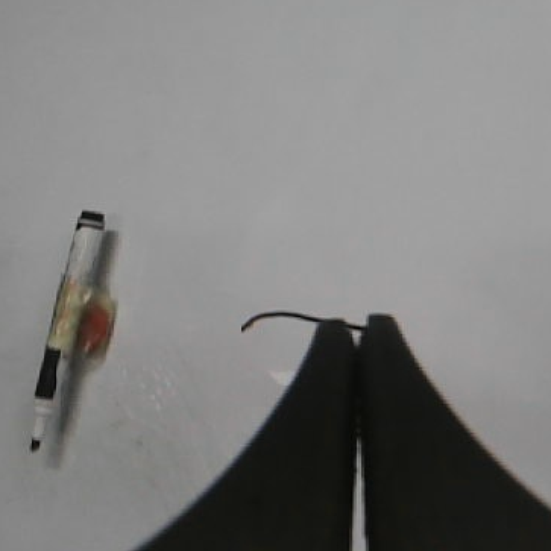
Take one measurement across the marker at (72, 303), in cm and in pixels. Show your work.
Real span ~ 13.5 cm
Opposite edges: (33, 451), (97, 212)
Apparent span = sqrt((97 - 33)**2 + (451 - 212)**2) = 247 px
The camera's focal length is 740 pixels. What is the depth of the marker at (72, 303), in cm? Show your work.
Distance from the camera = focal length * real span / apparent span = 740 * 13.5 / 247 = 40.4 cm
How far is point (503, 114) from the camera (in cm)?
35.5
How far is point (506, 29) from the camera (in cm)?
36.4
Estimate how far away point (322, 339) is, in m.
0.104
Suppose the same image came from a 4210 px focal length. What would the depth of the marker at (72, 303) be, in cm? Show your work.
Distance from the camera = focal length * real span / apparent span = 4210 * 13.5 / 247 = 230.1 cm
